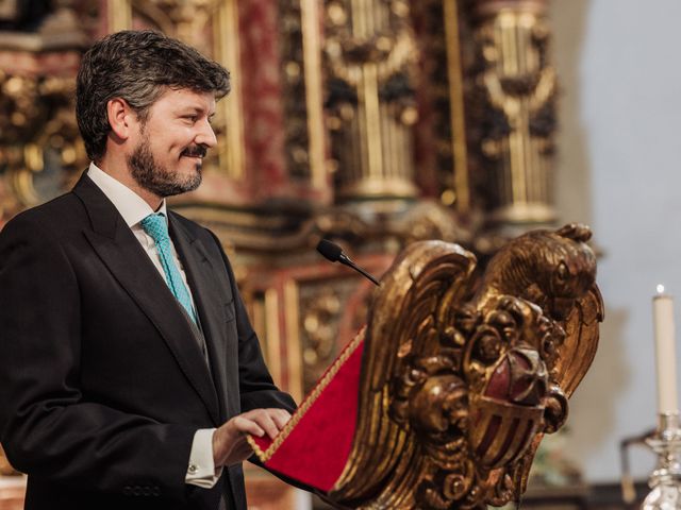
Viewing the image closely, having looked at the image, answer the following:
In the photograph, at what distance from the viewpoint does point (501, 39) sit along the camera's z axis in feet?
43.1

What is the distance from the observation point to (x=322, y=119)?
1155cm

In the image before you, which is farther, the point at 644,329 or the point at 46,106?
the point at 644,329

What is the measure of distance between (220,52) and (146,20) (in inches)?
28.4

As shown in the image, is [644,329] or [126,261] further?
[644,329]

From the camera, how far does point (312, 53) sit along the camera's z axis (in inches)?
454

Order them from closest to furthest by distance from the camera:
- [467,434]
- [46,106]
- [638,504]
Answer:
[467,434]
[46,106]
[638,504]

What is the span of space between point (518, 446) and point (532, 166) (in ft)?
29.4

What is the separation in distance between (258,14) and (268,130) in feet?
1.45

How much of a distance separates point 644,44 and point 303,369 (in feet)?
11.6

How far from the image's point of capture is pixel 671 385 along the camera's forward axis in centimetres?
578

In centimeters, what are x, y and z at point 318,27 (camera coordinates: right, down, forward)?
(-8, -85, 1156)

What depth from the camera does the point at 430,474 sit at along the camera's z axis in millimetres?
4184

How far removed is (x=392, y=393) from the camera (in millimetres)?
4105

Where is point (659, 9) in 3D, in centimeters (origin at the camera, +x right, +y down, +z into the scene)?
(146, -113, 1414)

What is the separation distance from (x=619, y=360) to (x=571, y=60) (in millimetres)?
1459

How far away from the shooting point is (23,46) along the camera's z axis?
10820mm

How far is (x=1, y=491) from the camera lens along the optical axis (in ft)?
29.8

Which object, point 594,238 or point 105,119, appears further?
point 594,238

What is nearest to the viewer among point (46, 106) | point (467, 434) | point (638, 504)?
point (467, 434)

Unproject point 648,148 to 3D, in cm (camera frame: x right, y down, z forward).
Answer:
(140, -49, 1408)

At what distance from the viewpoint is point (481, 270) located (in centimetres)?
1277

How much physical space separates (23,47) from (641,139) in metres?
4.16
